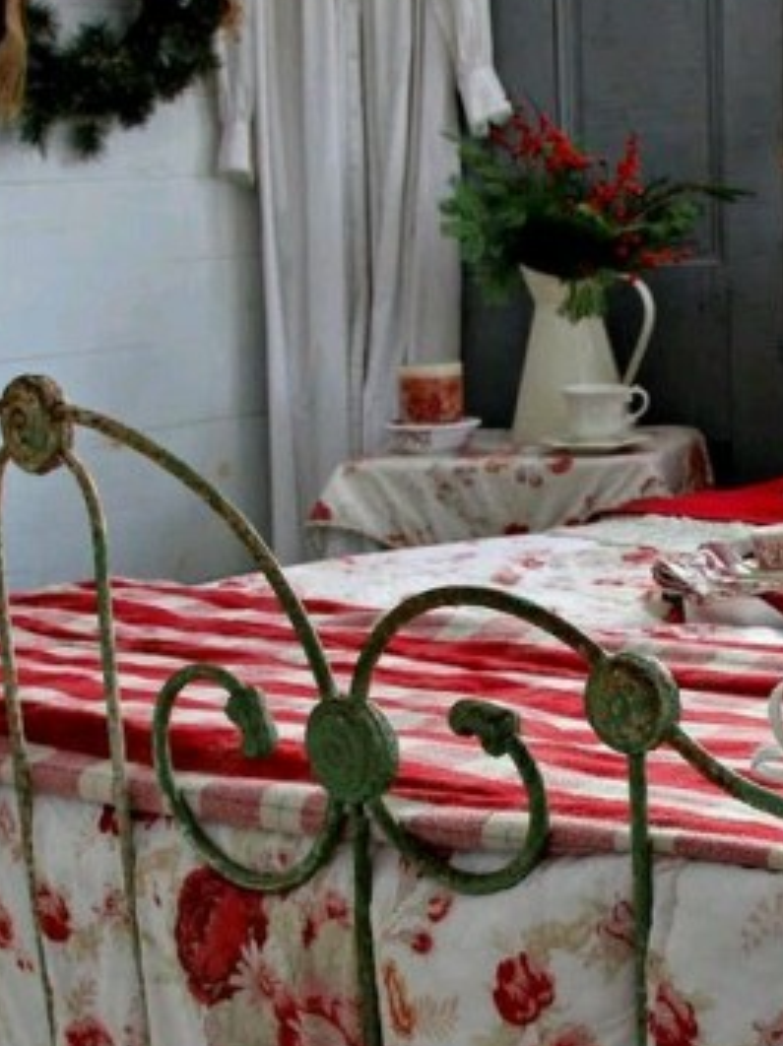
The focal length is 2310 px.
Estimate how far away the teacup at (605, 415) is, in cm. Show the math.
Edges: (564, 405), (647, 405)
True span ~ 12.6 cm
Apparent span = 647 - 564 = 83 px
Distance from the camera = focal length * true span / apparent span = 2310 * 12.6 / 83 = 350.7 cm
